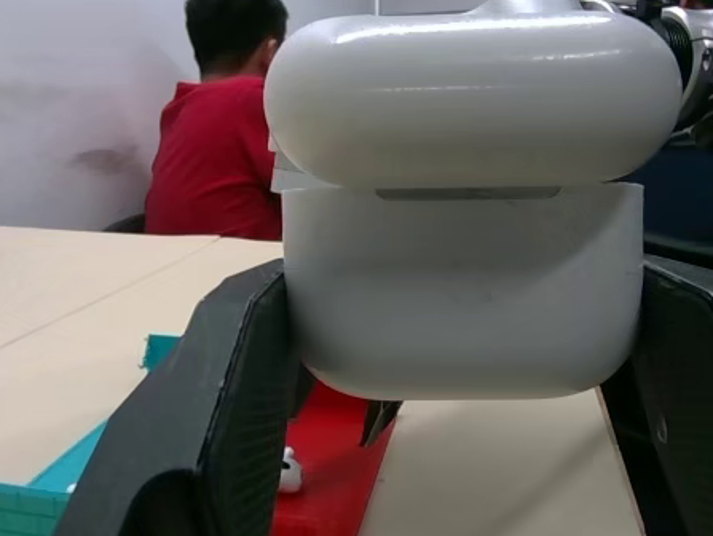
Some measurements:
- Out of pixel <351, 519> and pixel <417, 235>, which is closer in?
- pixel <417, 235>
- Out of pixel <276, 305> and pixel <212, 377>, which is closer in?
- pixel <212, 377>
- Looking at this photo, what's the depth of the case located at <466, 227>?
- 8.2 centimetres
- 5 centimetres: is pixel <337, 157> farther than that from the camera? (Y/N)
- Y
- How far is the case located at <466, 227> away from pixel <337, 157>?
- 2.0 centimetres
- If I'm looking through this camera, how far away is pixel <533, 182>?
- 7.6 centimetres
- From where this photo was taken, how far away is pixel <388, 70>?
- 6.9 centimetres
